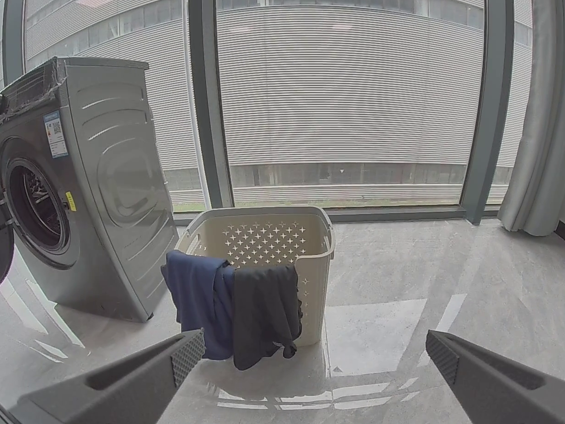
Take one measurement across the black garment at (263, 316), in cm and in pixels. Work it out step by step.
Actual size: about 15.4 cm
Edge pixels: (233, 318), (301, 315)
Size in the image = sqrt((301 - 233)^2 + (318 - 315)^2) = 68 px
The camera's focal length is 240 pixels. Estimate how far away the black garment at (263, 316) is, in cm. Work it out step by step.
Distance = focal length * actual size / size in the image = 240 * 15.4 / 68 = 54.4 cm
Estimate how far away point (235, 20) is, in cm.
90.1
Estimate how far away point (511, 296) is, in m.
0.766
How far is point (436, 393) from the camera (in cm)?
49.4
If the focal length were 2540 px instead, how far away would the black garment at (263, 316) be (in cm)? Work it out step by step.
Distance = focal length * actual size / size in the image = 2540 * 15.4 / 68 = 575.2 cm
